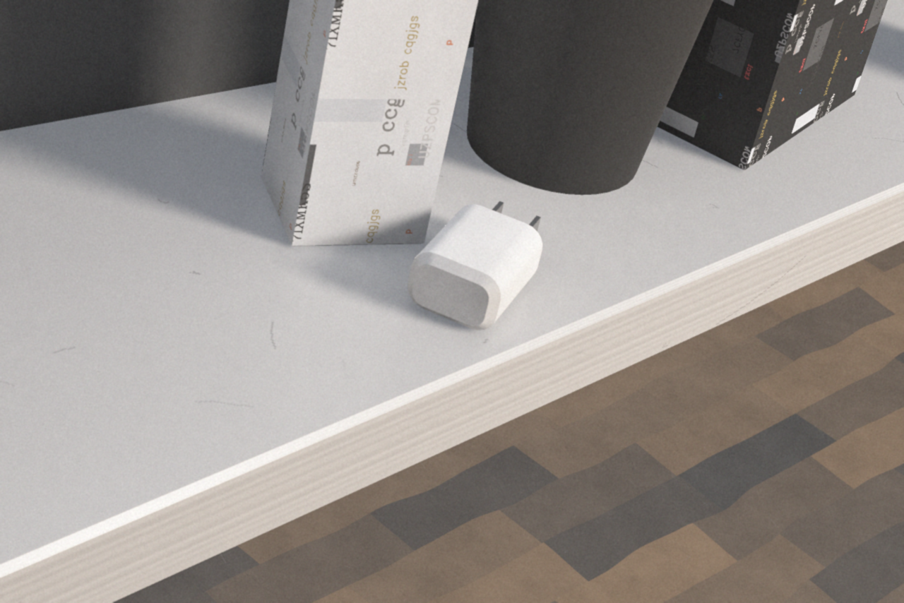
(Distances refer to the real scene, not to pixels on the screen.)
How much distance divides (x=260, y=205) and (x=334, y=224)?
0.030 m

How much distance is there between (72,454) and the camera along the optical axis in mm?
503

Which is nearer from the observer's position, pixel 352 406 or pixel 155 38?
pixel 352 406

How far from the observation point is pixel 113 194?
60.7cm

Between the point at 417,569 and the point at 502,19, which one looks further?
the point at 417,569

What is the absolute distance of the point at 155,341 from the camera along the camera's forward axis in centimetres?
54.9

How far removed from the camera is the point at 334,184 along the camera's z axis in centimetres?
59.3

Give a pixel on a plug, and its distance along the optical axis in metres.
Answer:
(475, 265), 0.576 metres

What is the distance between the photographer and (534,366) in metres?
0.591

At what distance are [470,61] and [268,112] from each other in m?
0.094

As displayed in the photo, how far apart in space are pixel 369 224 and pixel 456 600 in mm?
1160

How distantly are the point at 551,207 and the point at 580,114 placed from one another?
0.109ft

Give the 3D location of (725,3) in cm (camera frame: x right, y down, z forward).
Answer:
(9.3, -10.2, 67.7)

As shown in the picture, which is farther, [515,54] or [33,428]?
[515,54]

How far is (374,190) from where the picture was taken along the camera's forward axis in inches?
23.58

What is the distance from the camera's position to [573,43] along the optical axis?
62.2 centimetres

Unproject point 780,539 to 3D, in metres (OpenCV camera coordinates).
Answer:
(0.313, 0.227, 1.888)

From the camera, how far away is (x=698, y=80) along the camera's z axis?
0.695m
